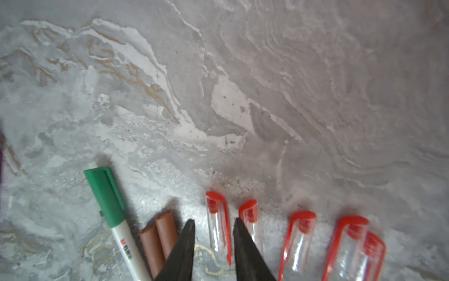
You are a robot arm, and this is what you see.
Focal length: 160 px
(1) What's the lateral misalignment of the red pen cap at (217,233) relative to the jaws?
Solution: right by 4mm
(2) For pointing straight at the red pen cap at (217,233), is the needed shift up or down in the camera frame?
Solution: down
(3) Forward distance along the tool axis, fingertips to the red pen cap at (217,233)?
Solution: 9mm
